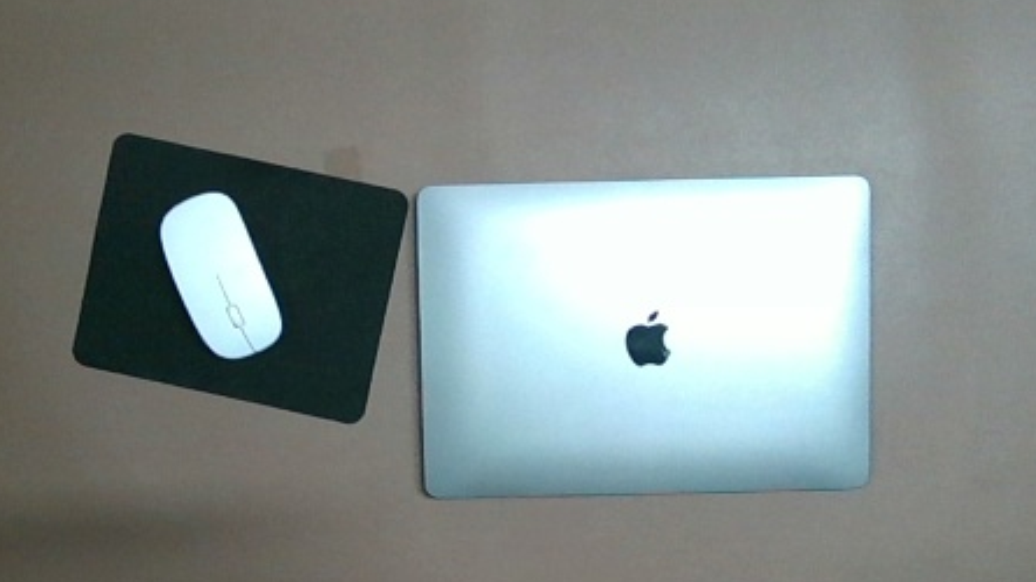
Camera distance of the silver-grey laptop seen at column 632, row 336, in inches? Somewhere near 23.9in.
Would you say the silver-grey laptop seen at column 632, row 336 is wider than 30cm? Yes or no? No
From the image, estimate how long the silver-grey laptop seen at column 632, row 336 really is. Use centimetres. 30.1cm or so.
